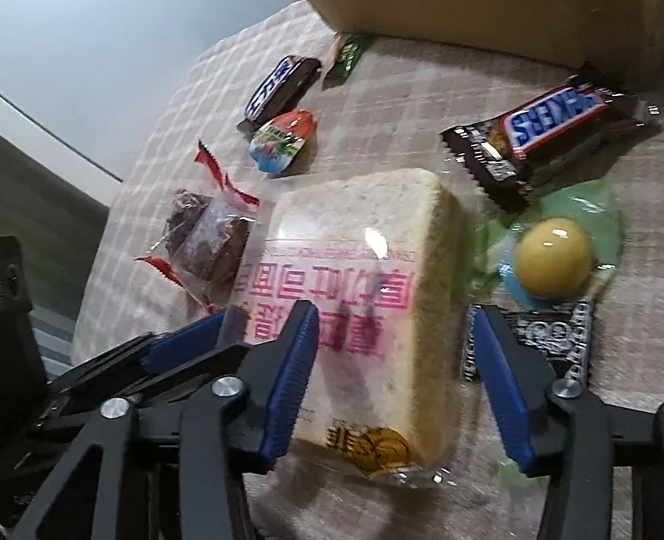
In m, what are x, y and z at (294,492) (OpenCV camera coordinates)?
(-0.020, 0.099, 0.155)

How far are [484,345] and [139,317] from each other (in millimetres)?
274

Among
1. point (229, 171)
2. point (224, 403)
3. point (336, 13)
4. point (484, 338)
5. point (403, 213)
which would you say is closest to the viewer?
point (224, 403)

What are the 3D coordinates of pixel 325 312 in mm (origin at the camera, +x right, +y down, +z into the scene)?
(-2, 15, 134)

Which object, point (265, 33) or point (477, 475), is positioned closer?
point (477, 475)

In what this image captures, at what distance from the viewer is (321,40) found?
0.945 feet

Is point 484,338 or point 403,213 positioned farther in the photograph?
point 403,213

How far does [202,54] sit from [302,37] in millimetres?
251

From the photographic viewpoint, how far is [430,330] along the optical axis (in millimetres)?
121

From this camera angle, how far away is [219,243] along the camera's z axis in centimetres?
21.2

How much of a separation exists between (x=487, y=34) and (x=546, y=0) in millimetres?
52

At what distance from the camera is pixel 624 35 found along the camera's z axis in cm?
9.8

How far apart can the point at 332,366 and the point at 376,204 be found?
59 millimetres

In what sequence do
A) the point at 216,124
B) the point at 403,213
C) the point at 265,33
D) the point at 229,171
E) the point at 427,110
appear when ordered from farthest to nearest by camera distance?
1. the point at 265,33
2. the point at 216,124
3. the point at 229,171
4. the point at 427,110
5. the point at 403,213

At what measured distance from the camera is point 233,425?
0.08 m

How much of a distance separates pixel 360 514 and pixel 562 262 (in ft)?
0.39

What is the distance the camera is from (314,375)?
0.426 ft

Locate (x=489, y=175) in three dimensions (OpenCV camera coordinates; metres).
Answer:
(0.055, -0.033, 0.127)

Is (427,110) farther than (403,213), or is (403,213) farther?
(427,110)

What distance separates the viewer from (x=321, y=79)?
261mm

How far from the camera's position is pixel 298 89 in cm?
26.4

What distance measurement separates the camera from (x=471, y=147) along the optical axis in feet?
0.43

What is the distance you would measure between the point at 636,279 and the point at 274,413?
0.12 m
